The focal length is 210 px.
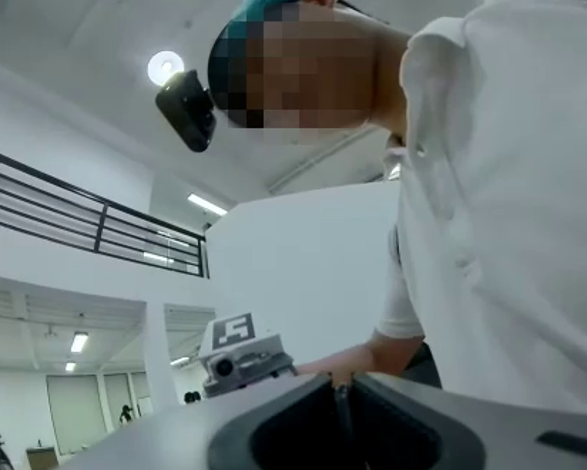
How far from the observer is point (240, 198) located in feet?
17.173

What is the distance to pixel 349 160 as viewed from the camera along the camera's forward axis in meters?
5.706

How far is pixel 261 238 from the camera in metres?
2.787

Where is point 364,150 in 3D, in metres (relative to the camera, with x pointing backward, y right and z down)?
(-5.494, 1.824, -2.352)

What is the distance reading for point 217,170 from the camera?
475.1cm

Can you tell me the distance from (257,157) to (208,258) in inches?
117.94

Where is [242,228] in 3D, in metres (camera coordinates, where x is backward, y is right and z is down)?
(-3.058, -0.707, -0.094)

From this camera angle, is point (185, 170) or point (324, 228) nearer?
point (324, 228)

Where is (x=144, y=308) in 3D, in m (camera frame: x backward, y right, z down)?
(-2.161, -1.694, 0.752)

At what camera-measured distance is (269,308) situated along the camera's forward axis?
236.4 centimetres

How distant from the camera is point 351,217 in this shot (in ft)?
7.118

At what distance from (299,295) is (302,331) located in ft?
1.225

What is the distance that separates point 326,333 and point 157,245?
8.338 feet

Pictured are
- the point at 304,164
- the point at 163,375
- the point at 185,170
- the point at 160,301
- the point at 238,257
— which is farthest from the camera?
the point at 304,164

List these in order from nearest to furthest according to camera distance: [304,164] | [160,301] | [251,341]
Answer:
[251,341]
[160,301]
[304,164]

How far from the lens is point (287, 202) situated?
9.013 ft

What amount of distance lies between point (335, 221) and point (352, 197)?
323 mm

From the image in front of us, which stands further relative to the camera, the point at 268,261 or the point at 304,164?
the point at 304,164

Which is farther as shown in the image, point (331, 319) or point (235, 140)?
point (235, 140)

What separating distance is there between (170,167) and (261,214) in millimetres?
2201

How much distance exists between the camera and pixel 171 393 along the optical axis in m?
1.778

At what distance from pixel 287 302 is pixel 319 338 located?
21.28 inches

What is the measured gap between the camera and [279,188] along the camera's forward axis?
6.254 meters
